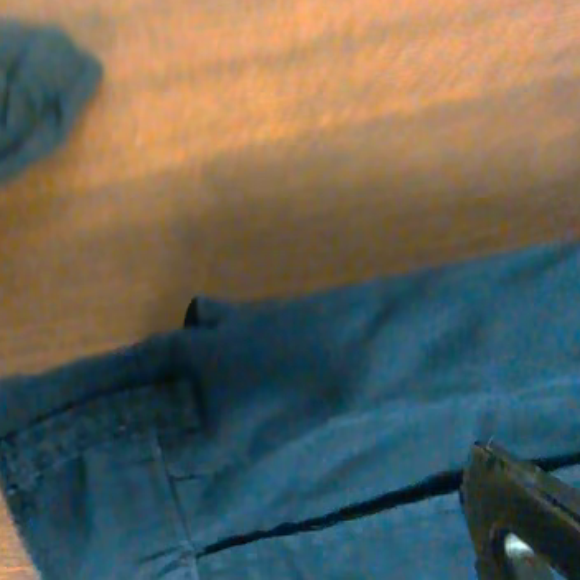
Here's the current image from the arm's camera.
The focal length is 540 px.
| the cloth @ (241, 449) distance from fingertips | 103 mm |
